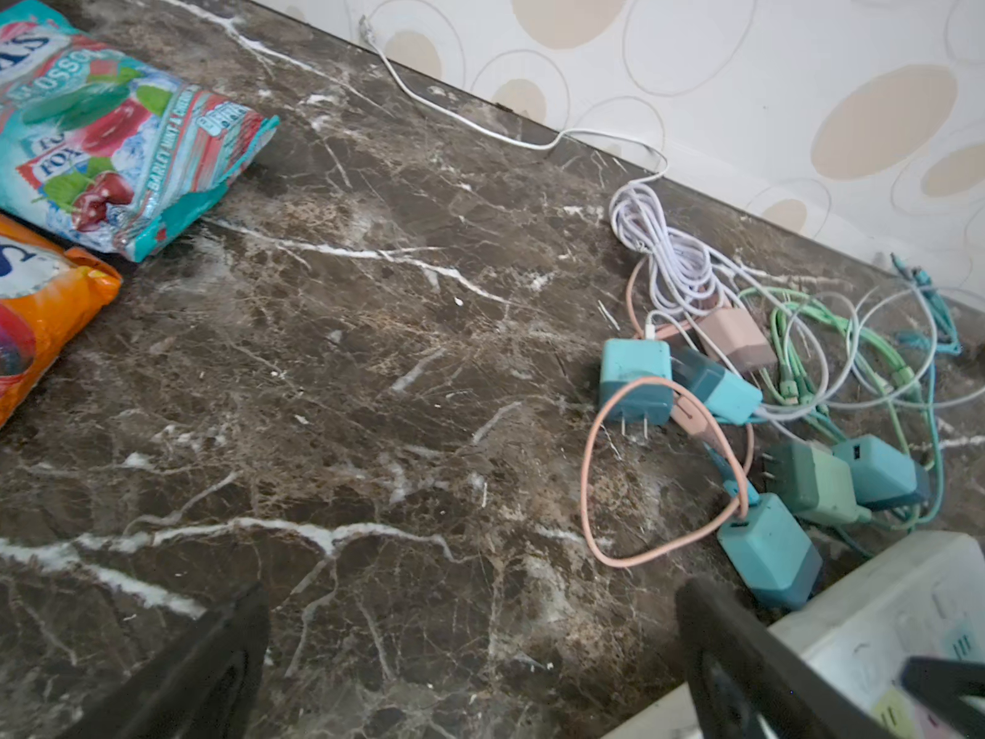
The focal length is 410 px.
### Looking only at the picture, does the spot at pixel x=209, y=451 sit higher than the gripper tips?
Yes.

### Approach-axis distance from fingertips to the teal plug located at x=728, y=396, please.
I'd say 16.4 centimeters.

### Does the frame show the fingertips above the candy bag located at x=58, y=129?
No.

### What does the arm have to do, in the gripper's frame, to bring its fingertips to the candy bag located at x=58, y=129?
Looks like 20.4 centimeters left, 9.6 centimeters up and 17.7 centimeters forward.

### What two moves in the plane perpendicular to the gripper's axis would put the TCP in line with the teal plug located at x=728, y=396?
The alignment correction needed for the teal plug located at x=728, y=396 in the gripper frame is 16.7 centimeters right and 4.4 centimeters down.

